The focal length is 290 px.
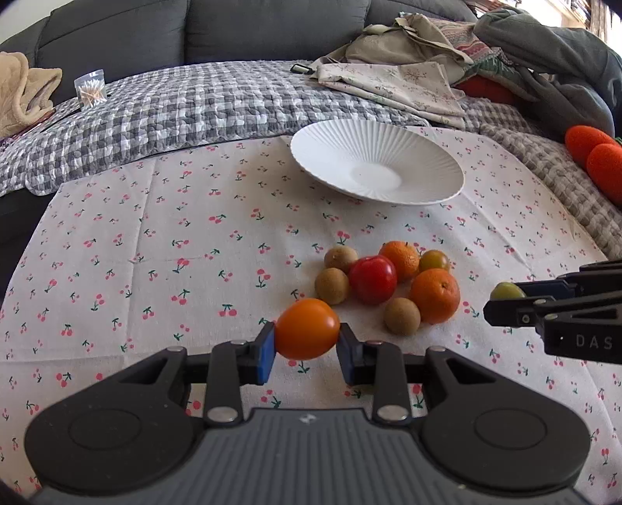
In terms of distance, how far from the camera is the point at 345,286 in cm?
21.8

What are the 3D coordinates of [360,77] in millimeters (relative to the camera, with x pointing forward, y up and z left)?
(540, 408, -118)

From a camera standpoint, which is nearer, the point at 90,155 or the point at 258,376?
the point at 258,376

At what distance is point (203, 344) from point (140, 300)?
7.5 cm

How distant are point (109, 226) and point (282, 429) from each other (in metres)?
0.32

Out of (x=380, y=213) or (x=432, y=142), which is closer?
(x=380, y=213)

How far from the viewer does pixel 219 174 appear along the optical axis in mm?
344

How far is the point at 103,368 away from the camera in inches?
6.78

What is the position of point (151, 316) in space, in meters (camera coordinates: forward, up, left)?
(0.210, -0.045, 0.127)

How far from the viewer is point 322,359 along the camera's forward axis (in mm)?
197

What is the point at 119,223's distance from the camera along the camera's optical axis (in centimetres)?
28.0

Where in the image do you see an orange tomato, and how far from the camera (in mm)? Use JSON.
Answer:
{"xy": [307, 328], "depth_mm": 141}

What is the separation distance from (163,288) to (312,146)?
9.62 inches

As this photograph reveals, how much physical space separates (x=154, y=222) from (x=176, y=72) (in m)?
0.61

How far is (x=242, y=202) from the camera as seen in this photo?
0.31 m

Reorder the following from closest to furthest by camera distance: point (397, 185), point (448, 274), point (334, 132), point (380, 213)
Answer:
point (448, 274), point (380, 213), point (397, 185), point (334, 132)

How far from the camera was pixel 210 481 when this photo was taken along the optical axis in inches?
1.55

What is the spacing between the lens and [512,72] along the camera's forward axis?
1.667ft
